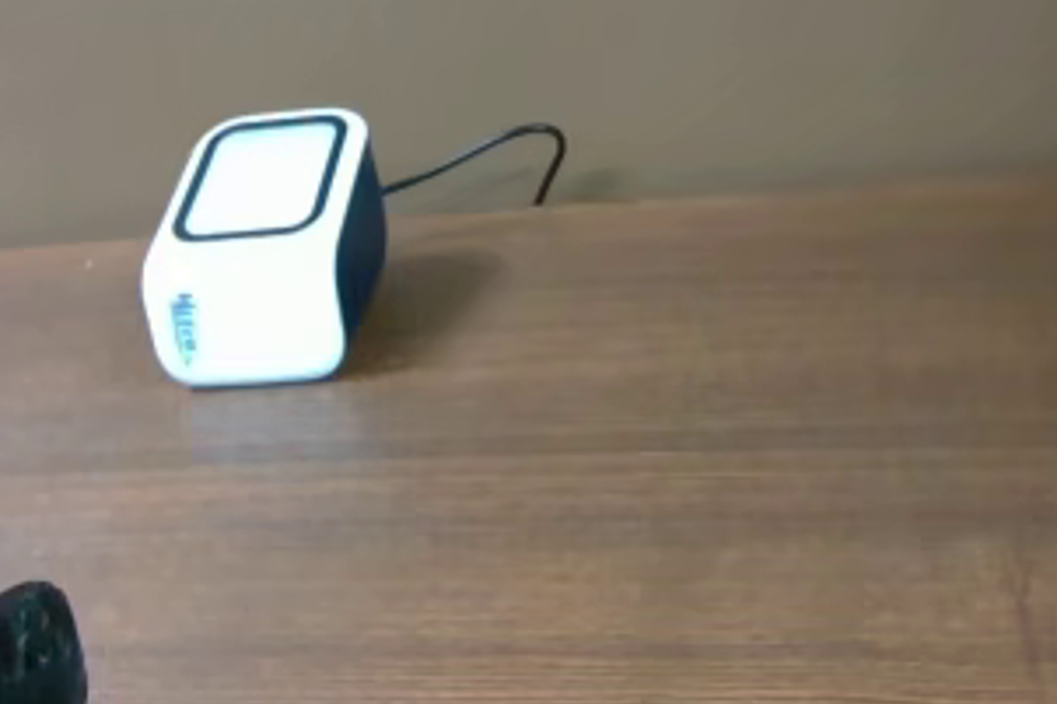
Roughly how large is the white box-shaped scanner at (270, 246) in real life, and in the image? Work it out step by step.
Physical span ≈ 10.1 cm
Opposite edges: (152, 246), (383, 246)
Apparent span = 383 - 152 = 231 px
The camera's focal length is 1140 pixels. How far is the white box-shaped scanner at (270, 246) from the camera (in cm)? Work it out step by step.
Depth = focal length × physical span / apparent span = 1140 × 10.1 / 231 = 49.8 cm
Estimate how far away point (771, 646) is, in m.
0.335
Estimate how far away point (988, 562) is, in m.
0.355
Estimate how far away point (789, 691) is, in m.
0.319
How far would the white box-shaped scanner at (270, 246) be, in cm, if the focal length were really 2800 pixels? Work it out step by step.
Depth = focal length × physical span / apparent span = 2800 × 10.1 / 231 = 122.4 cm
